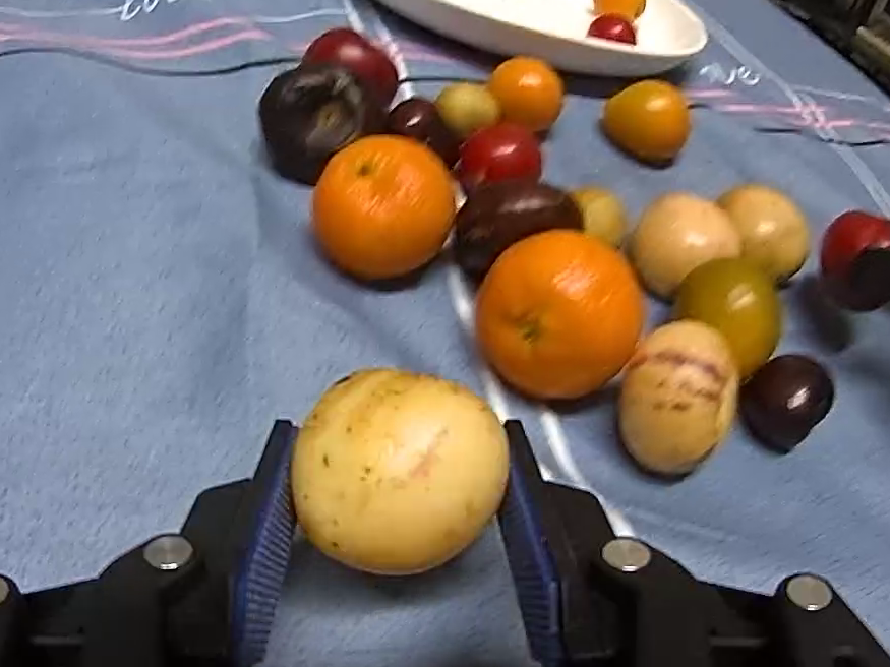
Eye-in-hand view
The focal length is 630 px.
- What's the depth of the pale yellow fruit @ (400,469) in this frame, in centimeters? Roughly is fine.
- 9 cm
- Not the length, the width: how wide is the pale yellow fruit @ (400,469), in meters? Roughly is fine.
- 0.04 m
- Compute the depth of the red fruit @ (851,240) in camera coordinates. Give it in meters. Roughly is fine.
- 0.18 m
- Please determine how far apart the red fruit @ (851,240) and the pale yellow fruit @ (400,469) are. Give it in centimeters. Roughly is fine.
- 19 cm
